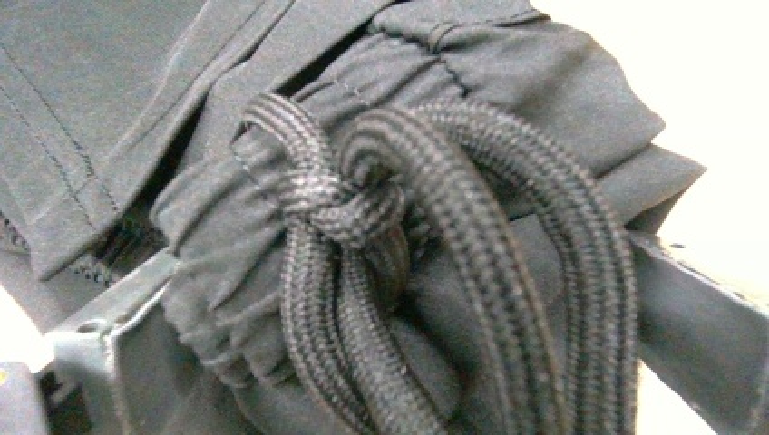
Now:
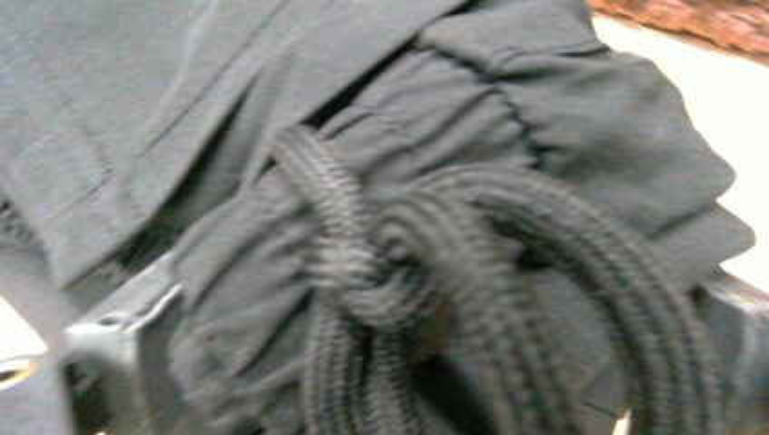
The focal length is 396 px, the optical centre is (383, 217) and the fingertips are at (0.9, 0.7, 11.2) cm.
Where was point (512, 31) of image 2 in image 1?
[451, 10]
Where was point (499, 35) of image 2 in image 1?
[439, 13]
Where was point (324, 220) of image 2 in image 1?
[294, 157]
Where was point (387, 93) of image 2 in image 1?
[345, 65]
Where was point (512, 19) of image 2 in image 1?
[450, 1]
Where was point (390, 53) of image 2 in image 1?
[345, 36]
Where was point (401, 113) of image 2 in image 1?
[357, 80]
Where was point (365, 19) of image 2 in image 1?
[318, 17]
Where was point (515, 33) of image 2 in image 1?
[454, 11]
